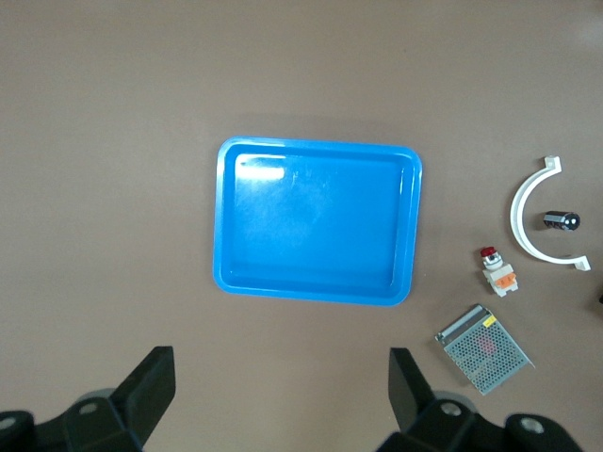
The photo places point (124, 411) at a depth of 11.2 cm.
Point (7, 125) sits 63.4 cm from the camera.
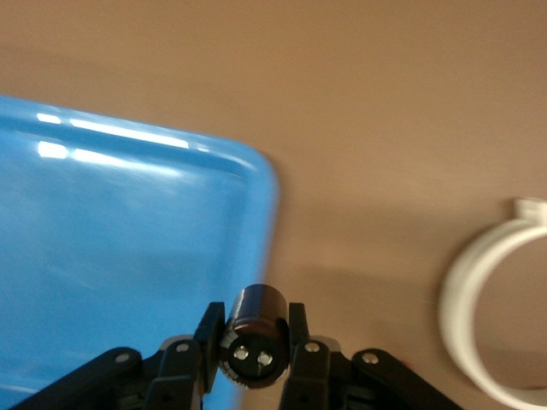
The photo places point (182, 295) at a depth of 27.8 cm.
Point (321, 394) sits 8.7 cm from the camera.
